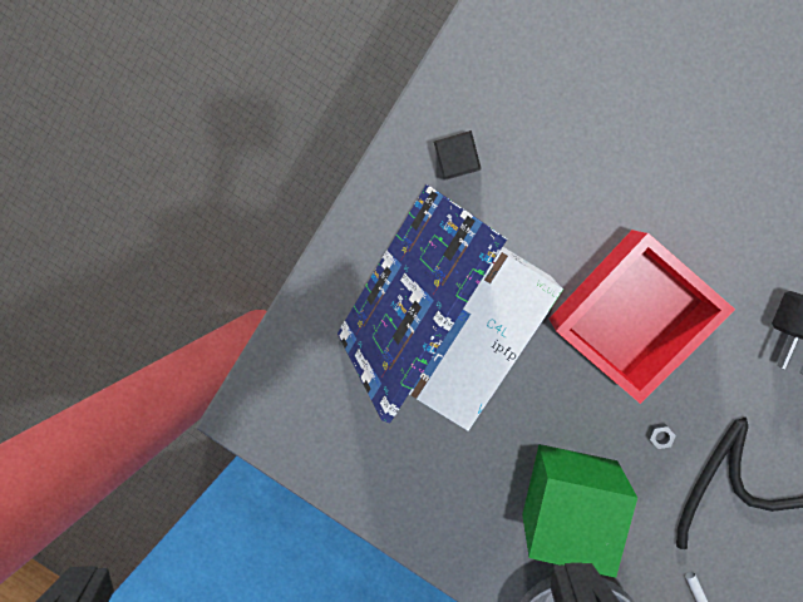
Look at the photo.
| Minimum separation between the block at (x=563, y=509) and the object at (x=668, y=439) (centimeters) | 2.3 |
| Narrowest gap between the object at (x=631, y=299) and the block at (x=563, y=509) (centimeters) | 4.8 |
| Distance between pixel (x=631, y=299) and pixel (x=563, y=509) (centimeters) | 12.5 |
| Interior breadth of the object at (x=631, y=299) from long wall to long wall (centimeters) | 5.1 |
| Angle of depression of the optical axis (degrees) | 79 |
